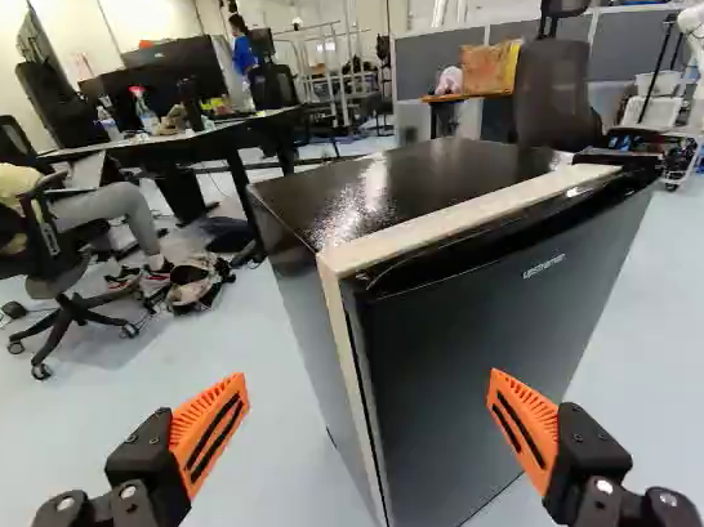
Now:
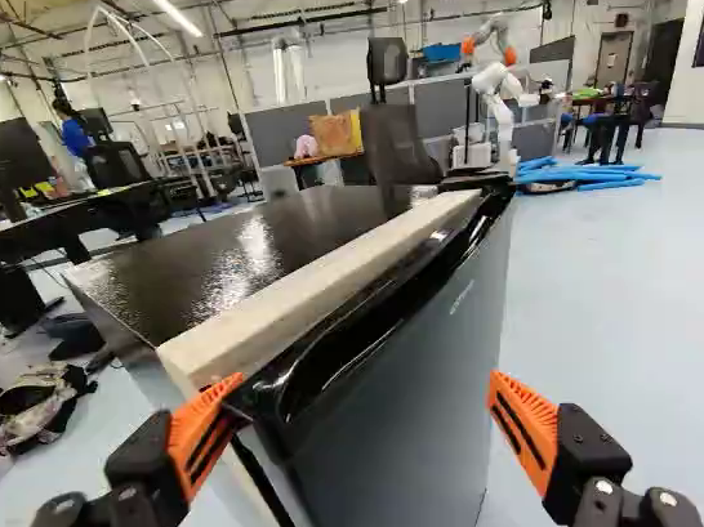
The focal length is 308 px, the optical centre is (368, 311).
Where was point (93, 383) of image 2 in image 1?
[233, 276]
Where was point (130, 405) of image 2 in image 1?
[258, 299]
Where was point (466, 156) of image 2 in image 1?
[643, 112]
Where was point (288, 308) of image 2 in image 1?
[405, 244]
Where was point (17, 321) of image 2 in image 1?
[185, 214]
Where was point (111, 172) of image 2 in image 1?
[267, 92]
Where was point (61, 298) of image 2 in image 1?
[217, 202]
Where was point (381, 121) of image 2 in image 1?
[542, 59]
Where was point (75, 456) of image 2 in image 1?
[216, 326]
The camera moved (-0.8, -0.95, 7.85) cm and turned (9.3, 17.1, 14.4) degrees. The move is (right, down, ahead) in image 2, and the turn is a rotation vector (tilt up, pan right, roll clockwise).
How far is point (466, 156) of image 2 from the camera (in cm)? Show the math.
Same point in image 1: (643, 112)
Lens distortion: too large to triangulate
Estimated depth ≈ 276.9 cm
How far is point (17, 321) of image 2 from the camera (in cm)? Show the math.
Same point in image 1: (185, 214)
Lens distortion: too large to triangulate
Estimated depth ≈ 230.5 cm
